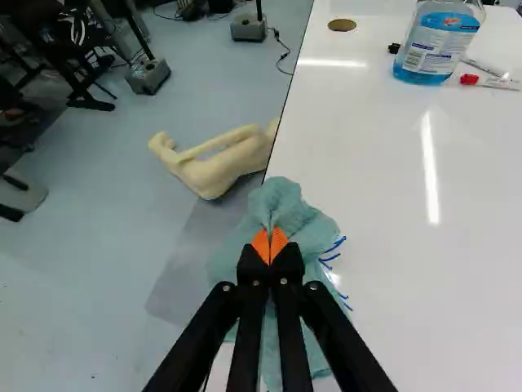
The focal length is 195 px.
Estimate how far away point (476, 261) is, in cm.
22.8
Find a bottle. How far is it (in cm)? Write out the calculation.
Location: (439, 41)
Edge pixels: (410, 28), (464, 51)
Apparent span = √((464 − 410)² + (51 − 28)²) = 59 px
Physical span ≈ 10.2 cm
Depth = focal length × physical span / apparent span = 195 × 10.2 / 59 = 33.7 cm
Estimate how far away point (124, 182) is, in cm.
133.6
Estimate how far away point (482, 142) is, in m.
0.308
